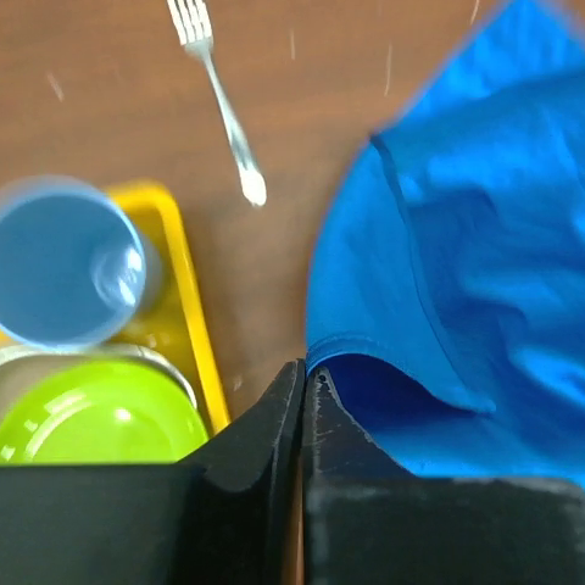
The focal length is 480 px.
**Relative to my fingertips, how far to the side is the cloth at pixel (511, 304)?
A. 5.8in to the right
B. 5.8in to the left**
A.

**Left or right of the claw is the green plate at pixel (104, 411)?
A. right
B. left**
B.

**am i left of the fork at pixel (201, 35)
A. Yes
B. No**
B.

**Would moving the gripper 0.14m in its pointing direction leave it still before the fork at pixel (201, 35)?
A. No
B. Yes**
B.

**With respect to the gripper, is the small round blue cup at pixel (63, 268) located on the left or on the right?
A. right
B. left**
B.

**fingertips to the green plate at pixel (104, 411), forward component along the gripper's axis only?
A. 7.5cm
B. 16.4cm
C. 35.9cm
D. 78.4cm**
A.

